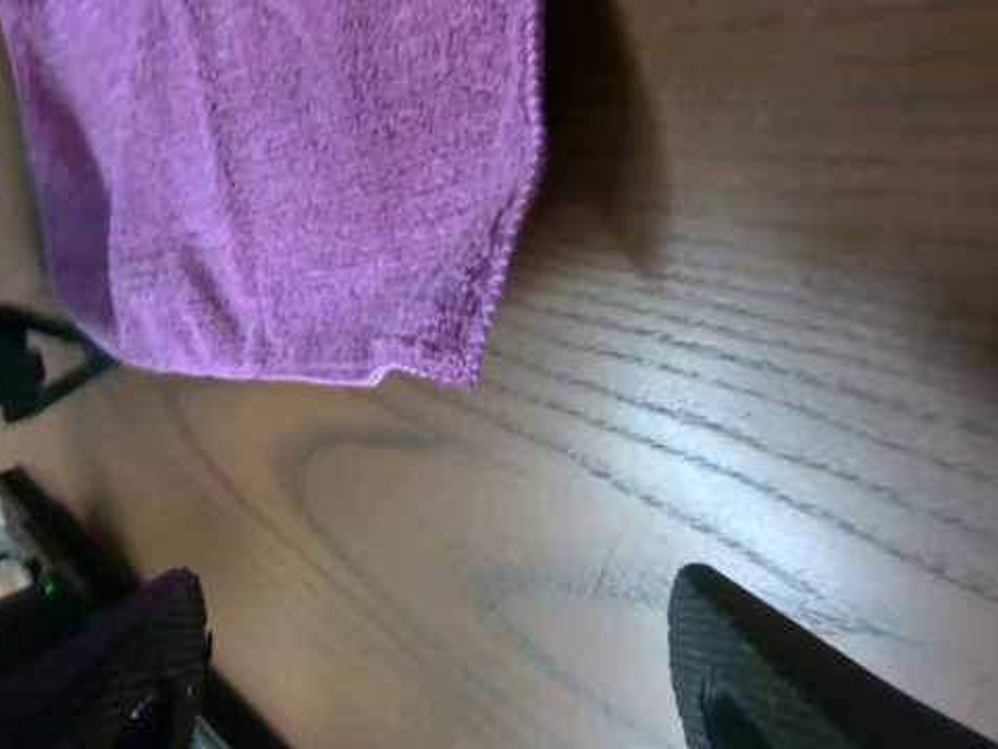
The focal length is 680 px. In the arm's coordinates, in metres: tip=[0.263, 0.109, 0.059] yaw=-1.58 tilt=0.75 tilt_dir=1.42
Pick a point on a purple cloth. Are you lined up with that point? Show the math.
Purple cloth: pixel (290, 144)
Where the gripper would land if lowered vertically: (664, 450)
Offset right in the picture ≈ -0.126 m
Offset up in the picture ≈ 0.061 m
Picture right, in the arm's axes = (cos(yaw), sin(yaw)) = (cos(-1.58), sin(-1.58)) = (-0.009, -1.000)
Picture up, in the arm's axes = (-sin(yaw), cos(yaw)) = (1.000, -0.009)
Move = offset right * picture right + offset up * picture up = -0.126 * (-0.009, -1.000) + 0.061 * (1.000, -0.009) = (0.062, 0.125) m
Target = tip + move = (0.263, 0.109) + (0.062, 0.125) = (0.325, 0.234) m
Length of the move = sqrt(0.062^2 + 0.125^2) = 0.140 m
Lined up (within 0.02 m)? 0.140 >= 0.02, so no
